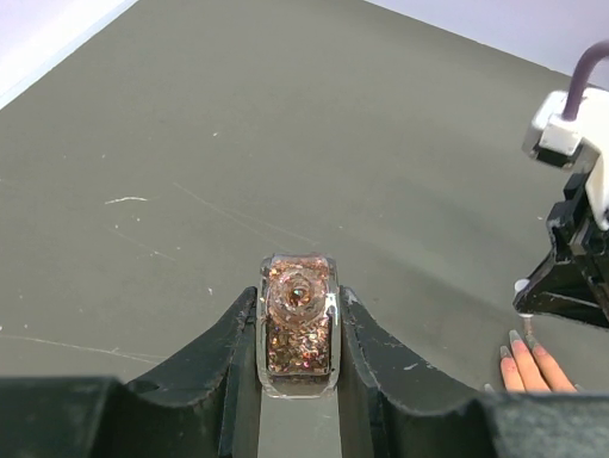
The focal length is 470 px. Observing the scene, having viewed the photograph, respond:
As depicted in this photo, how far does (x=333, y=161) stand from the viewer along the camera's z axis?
0.51 m

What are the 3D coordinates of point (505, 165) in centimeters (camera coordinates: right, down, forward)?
(22.2, -7.0, 51.6)

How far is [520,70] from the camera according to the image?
0.60 meters

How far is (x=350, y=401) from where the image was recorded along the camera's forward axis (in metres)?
0.09

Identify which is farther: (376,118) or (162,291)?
(376,118)

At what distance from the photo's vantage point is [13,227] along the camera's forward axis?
17.40 inches

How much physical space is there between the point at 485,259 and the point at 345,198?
0.491 ft

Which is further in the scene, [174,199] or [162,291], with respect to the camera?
[174,199]

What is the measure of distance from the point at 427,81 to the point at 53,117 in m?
0.44

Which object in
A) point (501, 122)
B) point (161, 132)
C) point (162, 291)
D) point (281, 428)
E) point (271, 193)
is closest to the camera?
point (281, 428)

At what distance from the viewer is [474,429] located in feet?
0.12

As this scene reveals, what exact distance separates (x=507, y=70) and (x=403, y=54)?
0.13 meters

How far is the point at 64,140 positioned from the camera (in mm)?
503

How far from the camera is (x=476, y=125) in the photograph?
545 mm

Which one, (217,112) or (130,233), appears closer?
(130,233)

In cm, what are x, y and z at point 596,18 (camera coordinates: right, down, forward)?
(35.0, -25.2, 56.4)

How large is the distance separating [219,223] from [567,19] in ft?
1.62

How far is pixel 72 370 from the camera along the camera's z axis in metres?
0.38

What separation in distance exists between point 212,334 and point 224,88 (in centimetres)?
49.6

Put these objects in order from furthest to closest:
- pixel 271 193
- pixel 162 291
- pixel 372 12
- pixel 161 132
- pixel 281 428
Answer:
pixel 372 12 → pixel 161 132 → pixel 271 193 → pixel 162 291 → pixel 281 428

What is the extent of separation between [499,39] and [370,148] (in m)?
0.27

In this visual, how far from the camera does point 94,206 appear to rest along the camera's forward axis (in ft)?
1.51

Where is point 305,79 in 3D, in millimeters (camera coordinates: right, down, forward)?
(1, -182, 571)
